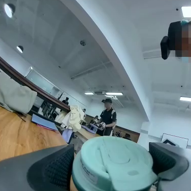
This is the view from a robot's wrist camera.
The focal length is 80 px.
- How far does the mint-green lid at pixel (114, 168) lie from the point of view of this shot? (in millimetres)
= 44
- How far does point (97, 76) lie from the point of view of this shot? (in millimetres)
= 4368
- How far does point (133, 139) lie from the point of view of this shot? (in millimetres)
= 3196
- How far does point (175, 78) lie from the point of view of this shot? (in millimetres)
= 1892
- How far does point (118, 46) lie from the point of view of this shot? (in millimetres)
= 1344
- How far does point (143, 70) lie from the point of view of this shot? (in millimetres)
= 2110
